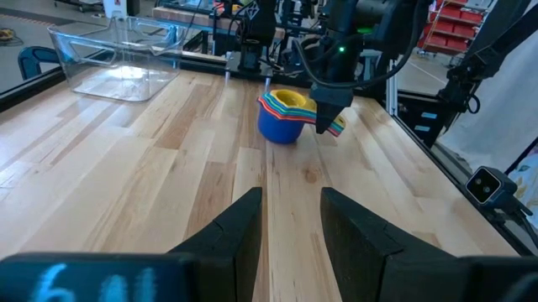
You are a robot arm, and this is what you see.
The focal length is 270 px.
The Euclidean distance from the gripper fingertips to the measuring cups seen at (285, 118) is 32.9 cm.
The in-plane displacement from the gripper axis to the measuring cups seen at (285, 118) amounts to 1.2 cm to the right and 4.0 cm down.
